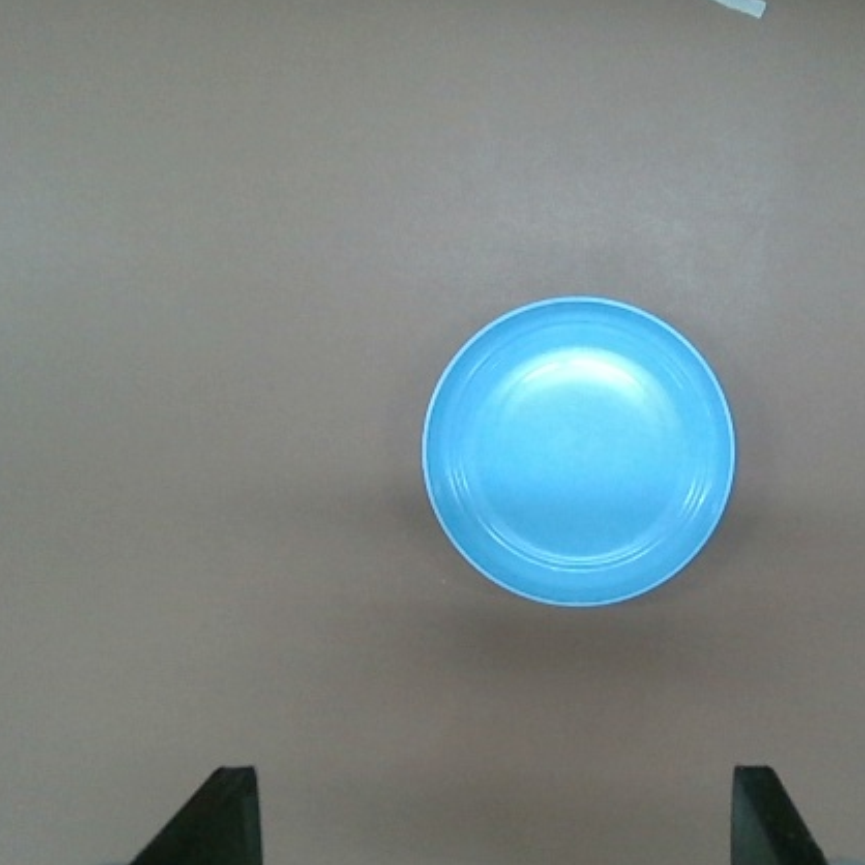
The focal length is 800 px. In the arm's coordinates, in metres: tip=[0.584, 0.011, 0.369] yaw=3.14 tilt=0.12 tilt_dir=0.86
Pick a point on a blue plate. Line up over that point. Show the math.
Blue plate: at (576, 435)
Where the gripper would land: (578, 472)
Gap right in the picture ≈ -0.001 m
Gap up in the picture ≈ 0.024 m
Picture right, in the arm's axes = (cos(yaw), sin(yaw)) = (cos(3.14), sin(3.14)) = (-1.000, 0.002)
Picture up, in the arm's axes = (-sin(yaw), cos(yaw)) = (-0.002, -1.000)
Move = gap right · picture right + gap up · picture up = -0.001 · (-1.000, 0.002) + 0.024 · (-0.002, -1.000) = (0.001, -0.024) m
Target = tip + move = (0.584, 0.011) + (0.001, -0.024) = (0.585, -0.013) m
Length of the move = √(0.001² + (-0.024)²) = 0.024 m
Already lined up (within 0.02 m)? 0.024 ≥ 0.02, so no
